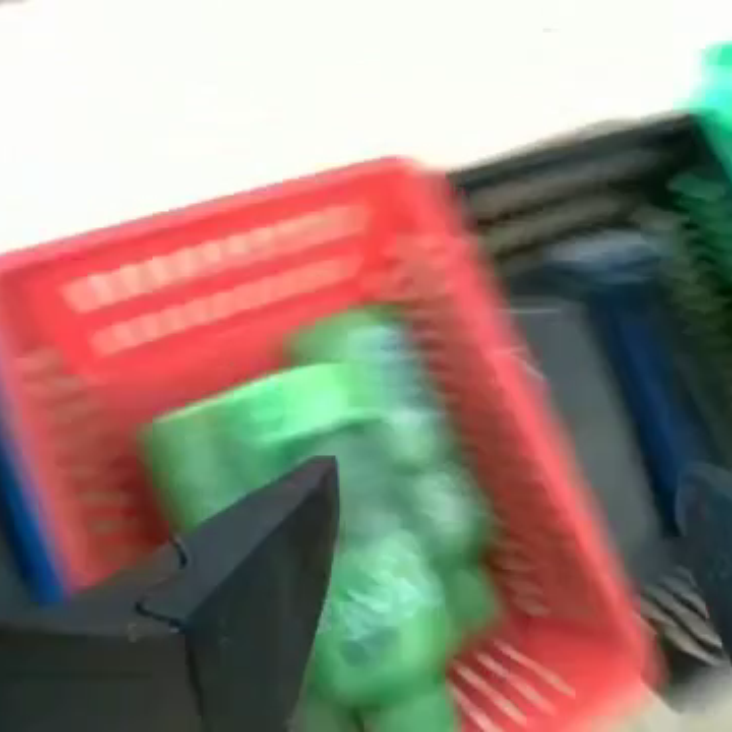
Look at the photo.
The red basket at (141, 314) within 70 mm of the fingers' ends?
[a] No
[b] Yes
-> a
